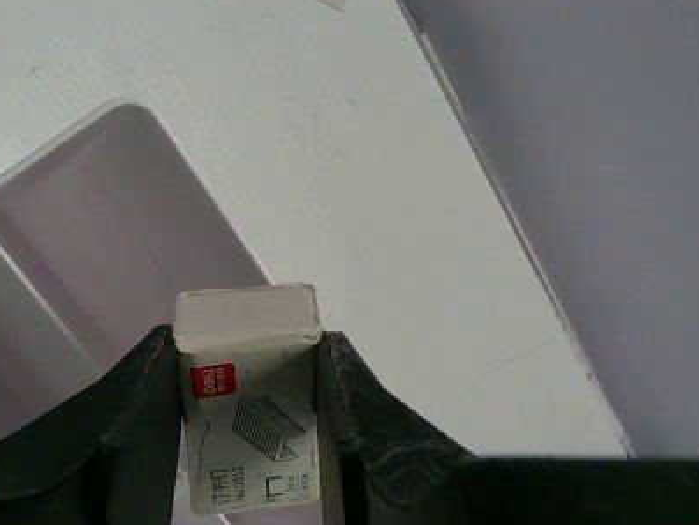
the surface at (29, 342) camera range (mm) ... 200
the surface at (183, 131) camera range (mm) ... 335
the surface at (469, 471) camera range (mm) ... 41
the surface at (249, 117) camera range (mm) ... 363
